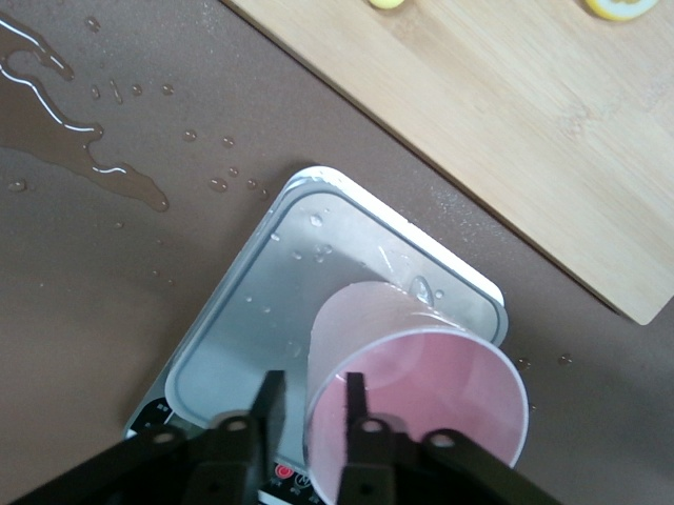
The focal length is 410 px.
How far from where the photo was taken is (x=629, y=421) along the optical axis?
0.981 ft

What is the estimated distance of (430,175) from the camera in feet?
0.77

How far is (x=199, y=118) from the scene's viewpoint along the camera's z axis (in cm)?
21.3

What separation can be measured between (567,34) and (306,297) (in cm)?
19.0

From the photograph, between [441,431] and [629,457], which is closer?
[441,431]

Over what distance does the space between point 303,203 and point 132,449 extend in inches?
4.77

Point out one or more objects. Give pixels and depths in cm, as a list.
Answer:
- small round light-pink plastic cup (421, 405): 19.4 cm

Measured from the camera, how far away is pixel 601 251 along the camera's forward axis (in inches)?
9.71

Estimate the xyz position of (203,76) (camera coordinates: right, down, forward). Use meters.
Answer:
(-0.070, -0.093, 0.208)

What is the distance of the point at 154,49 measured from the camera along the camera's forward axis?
20.2 cm

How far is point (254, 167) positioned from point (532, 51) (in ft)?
0.52

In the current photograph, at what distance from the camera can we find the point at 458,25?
0.20 metres

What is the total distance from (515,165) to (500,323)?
0.09m

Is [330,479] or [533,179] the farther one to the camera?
[533,179]

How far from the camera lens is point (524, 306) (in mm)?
263

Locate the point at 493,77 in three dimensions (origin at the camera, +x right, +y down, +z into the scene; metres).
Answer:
(0.079, -0.093, 0.210)

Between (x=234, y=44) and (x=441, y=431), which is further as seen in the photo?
(x=234, y=44)

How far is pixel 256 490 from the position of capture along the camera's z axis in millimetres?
108
